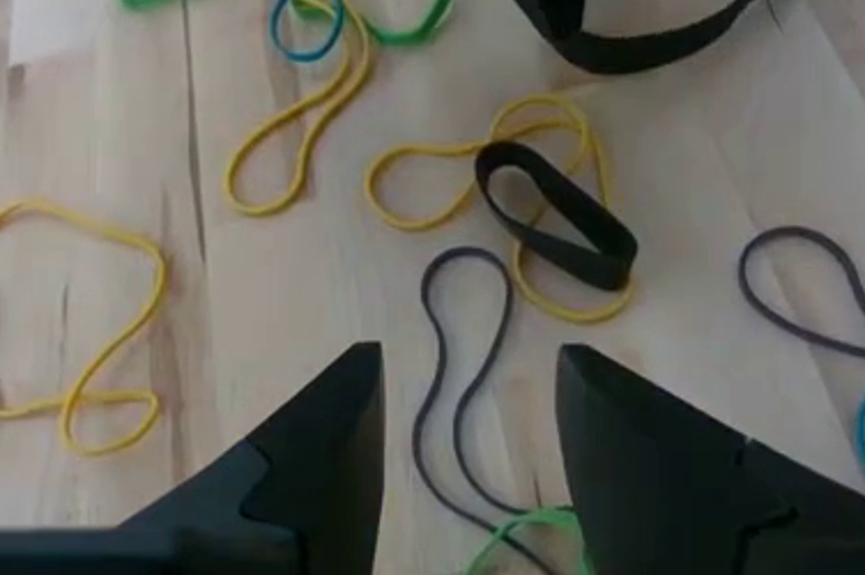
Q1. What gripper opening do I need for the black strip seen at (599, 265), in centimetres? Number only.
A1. 2.4

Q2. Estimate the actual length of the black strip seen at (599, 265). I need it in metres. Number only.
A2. 0.061

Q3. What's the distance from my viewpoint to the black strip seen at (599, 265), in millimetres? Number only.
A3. 212

